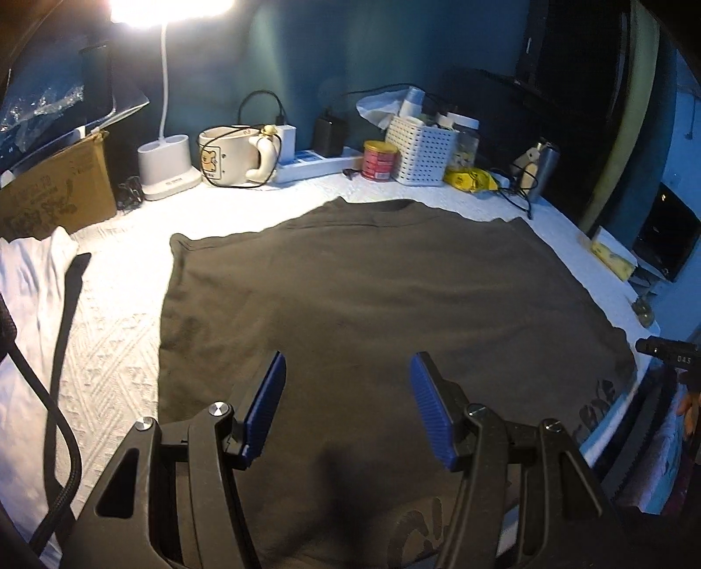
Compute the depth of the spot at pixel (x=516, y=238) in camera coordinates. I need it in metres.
0.336 metres.
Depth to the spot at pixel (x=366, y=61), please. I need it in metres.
0.325 metres.
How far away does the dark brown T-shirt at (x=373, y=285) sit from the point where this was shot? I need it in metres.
0.234 metres.
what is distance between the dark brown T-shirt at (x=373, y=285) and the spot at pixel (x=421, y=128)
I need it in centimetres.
30.4 centimetres.
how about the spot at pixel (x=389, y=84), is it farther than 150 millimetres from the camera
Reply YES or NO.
YES.
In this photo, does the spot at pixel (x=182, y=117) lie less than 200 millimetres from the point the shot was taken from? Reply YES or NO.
NO.
